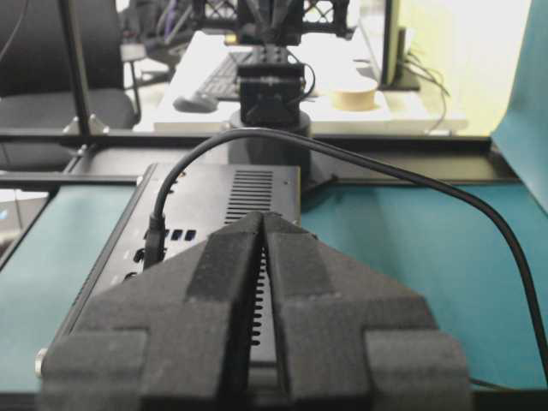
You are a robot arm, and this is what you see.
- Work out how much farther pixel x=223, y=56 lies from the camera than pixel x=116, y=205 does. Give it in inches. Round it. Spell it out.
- twenty-five inches
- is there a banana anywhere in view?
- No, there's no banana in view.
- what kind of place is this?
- An office or lab workspace
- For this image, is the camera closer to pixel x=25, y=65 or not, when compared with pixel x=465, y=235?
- no
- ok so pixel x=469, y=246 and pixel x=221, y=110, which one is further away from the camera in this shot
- pixel x=221, y=110
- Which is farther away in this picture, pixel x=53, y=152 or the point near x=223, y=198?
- pixel x=53, y=152
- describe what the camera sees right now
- The gripper's dark fingers point forward over a teal surface, with a vented metal enclosure and a black cable looping across the view. Behind that is a dark upright mechanism on a round base. Further back there's a white desk with a keyboard and a mouse, plus a dark chair off to the left.
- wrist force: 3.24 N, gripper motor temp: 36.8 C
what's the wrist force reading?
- 3.24 N
